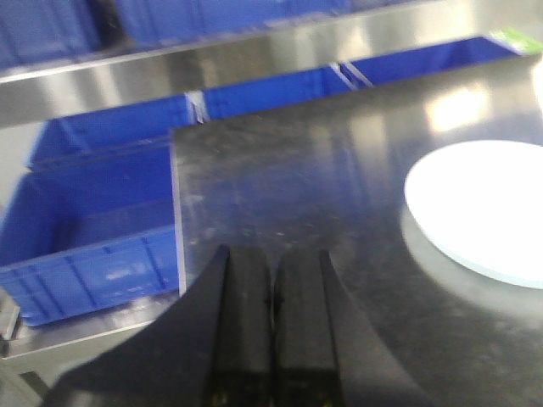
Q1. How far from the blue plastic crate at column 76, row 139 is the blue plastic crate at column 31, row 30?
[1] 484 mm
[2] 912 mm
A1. [2]

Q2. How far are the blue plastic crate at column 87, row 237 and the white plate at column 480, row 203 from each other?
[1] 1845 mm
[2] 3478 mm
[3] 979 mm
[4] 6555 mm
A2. [3]

